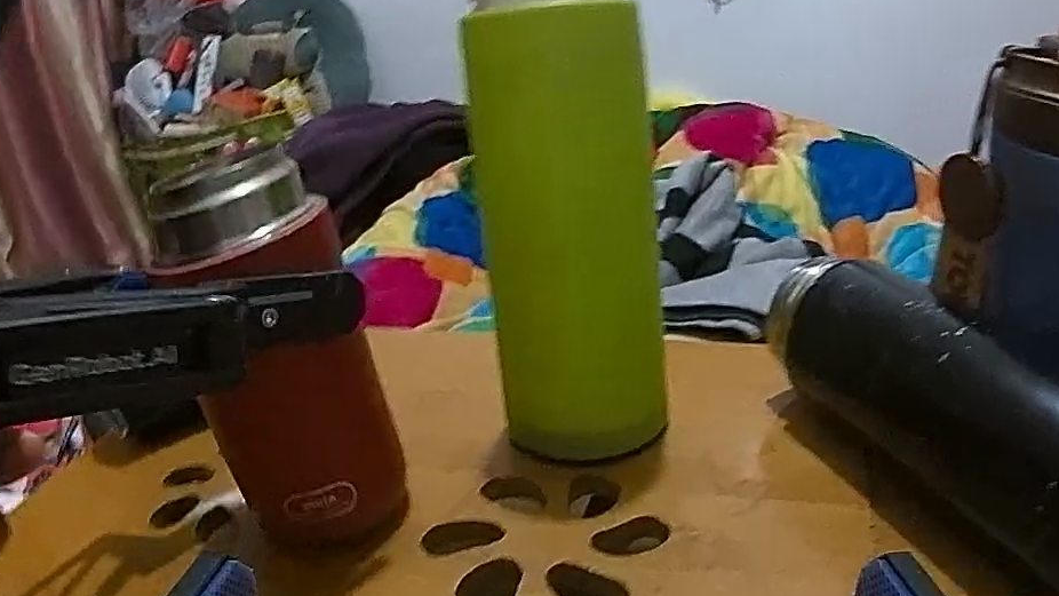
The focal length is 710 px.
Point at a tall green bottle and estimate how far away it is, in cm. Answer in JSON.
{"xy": [564, 222], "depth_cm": 22.7}
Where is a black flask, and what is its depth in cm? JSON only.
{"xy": [1027, 474], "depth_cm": 16.0}
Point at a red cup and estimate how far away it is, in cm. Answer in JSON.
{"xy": [318, 394], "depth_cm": 20.4}
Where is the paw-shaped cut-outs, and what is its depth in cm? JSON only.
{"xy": [547, 542], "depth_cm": 22.6}
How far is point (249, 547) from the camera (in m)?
0.234
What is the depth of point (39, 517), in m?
0.252
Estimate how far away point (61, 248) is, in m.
1.572
